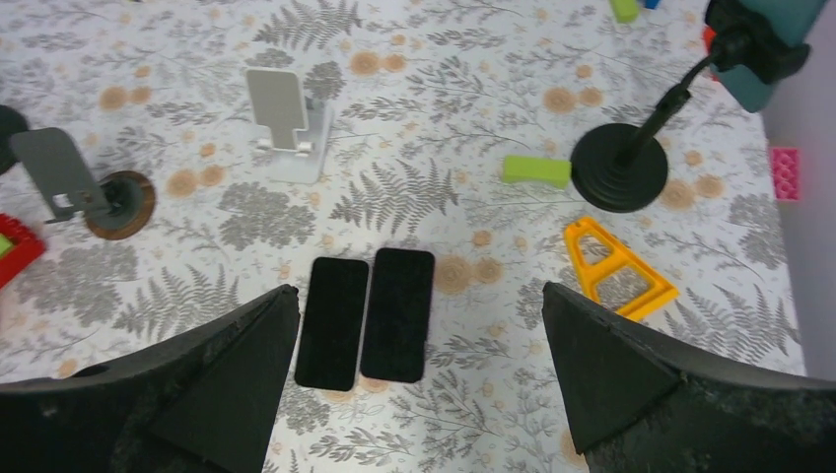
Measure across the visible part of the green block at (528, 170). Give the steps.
Physical size: about 7.8 cm
Opposite edges: (502, 168), (570, 175)
Size in the image = sqrt((570 - 502)^2 + (175 - 168)^2) = 68 px
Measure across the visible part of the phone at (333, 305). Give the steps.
Physical size: about 14.3 cm
Opposite edges: (323, 389), (340, 259)
Size in the image = sqrt((340 - 323)^2 + (389 - 259)^2) = 131 px
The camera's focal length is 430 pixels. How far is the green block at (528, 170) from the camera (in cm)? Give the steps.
Distance from the camera = focal length * physical size / size in the image = 430 * 7.8 / 68 = 49.3 cm
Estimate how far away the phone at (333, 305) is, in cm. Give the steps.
Distance from the camera = focal length * physical size / size in the image = 430 * 14.3 / 131 = 46.9 cm
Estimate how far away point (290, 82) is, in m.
0.445
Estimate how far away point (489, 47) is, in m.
0.572
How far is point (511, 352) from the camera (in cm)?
46.1
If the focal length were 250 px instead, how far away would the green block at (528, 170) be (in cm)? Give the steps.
Distance from the camera = focal length * physical size / size in the image = 250 * 7.8 / 68 = 28.7 cm
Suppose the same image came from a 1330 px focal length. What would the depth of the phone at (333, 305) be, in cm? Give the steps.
Distance from the camera = focal length * physical size / size in the image = 1330 * 14.3 / 131 = 145.2 cm
